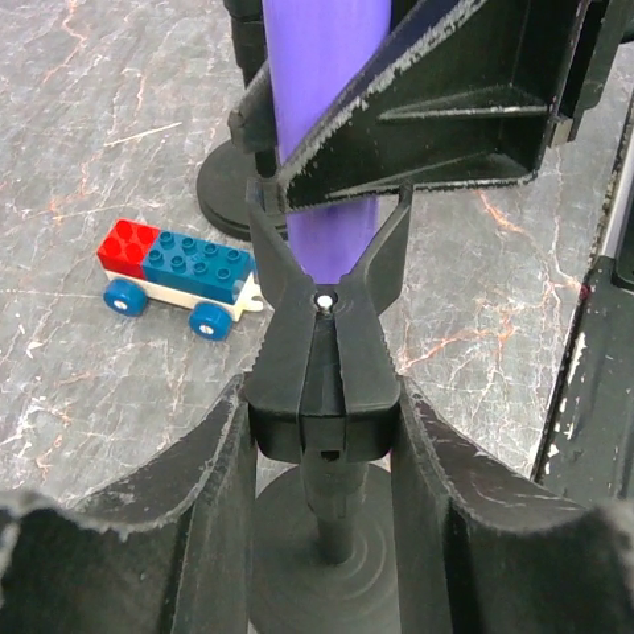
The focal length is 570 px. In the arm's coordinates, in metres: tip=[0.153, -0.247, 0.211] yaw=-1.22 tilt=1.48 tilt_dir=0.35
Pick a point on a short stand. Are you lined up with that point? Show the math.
Short stand: at (313, 595)
Going straight down, the gripper lands at: (329, 390)
Offset right in the image ≈ -0.010 m
Offset up in the image ≈ -0.021 m
Image right, in the arm's axes = (cos(yaw), sin(yaw)) = (cos(-1.22), sin(-1.22)) = (0.344, -0.939)
Image up, in the arm's axes = (-sin(yaw), cos(yaw)) = (0.939, 0.344)
Move = offset right * image right + offset up * image up = -0.010 * (0.344, -0.939) + (-0.021) * (0.939, 0.344) = (-0.023, 0.002) m
Goal = tip + move = (0.153, -0.247) + (-0.023, 0.002) = (0.130, -0.245) m
Distance to move = sqrt((-0.023)^2 + 0.002^2) = 0.023 m
Lined up (within 0.02 m)? 0.023 >= 0.02, so no
